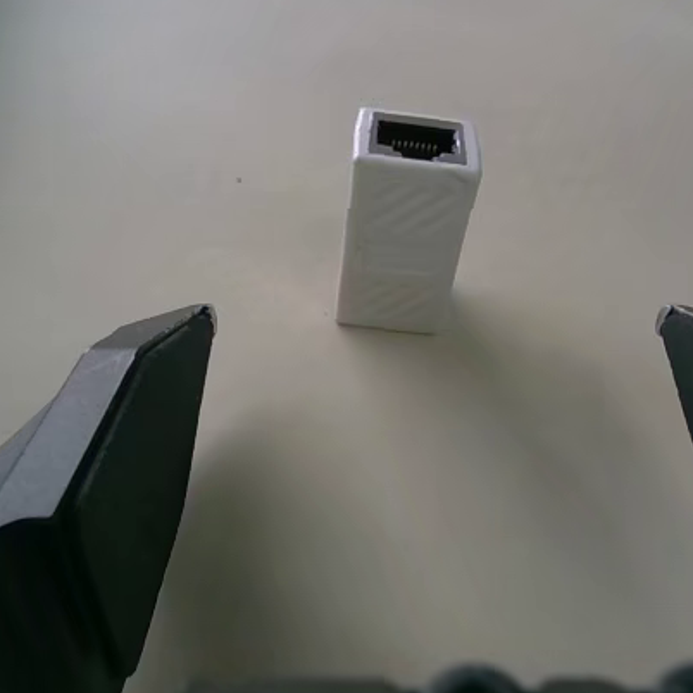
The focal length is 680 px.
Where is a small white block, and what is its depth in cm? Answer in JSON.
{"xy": [416, 162], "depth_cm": 10.3}
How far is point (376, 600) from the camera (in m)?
0.091
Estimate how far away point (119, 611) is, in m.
0.068
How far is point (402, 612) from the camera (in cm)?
9.1
